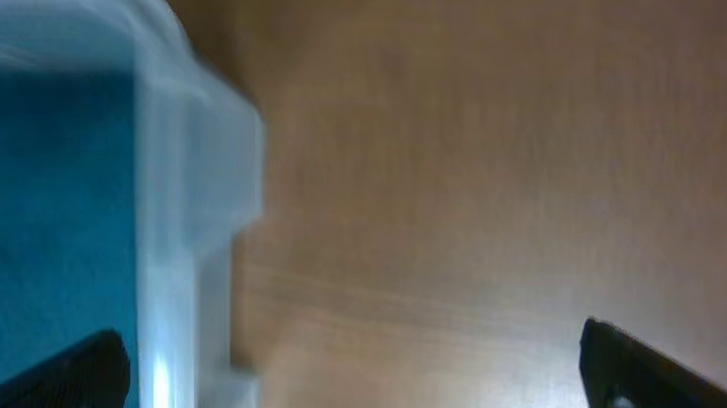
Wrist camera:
(1) What's the camera depth reading for the point at column 49, row 34?
Solution: 0.229 m, roughly.
(2) distance camera the point at column 457, row 342
Solution: 0.262 m from the camera.
(3) what depth is the point at column 269, row 388 at
Solution: Its depth is about 0.277 m.
(4) I want to know how far the point at column 575, row 388 is from the camera.
Solution: I'd estimate 0.258 m.
